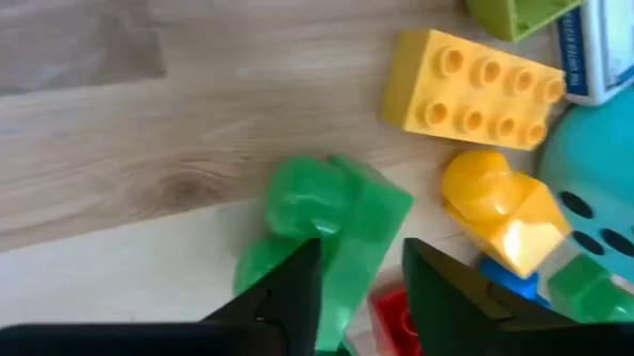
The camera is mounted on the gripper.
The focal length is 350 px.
Q1. Told to pick the object farther right in the photo, which should the robot choose: the cyan dotted die at <607, 155> or the yellow brick at <468, 94>?
A1. the cyan dotted die

Q2. Along the image's horizontal, which way should someone push the yellow brick at <468, 94> to move it toward the cyan dotted die at <607, 155>, left or right?
A2. right

Q3. If y coordinates were measured upward from the bottom edge of the photo, which of the yellow brick at <468, 94> or the cyan dotted die at <607, 155> would have the larger y?
A3. the yellow brick

Q4. Cropping in from just one edge, from which edge, bottom or top, would the yellow brick at <468, 94> survive longer than the cyan dotted die at <607, 155>?
A4. bottom

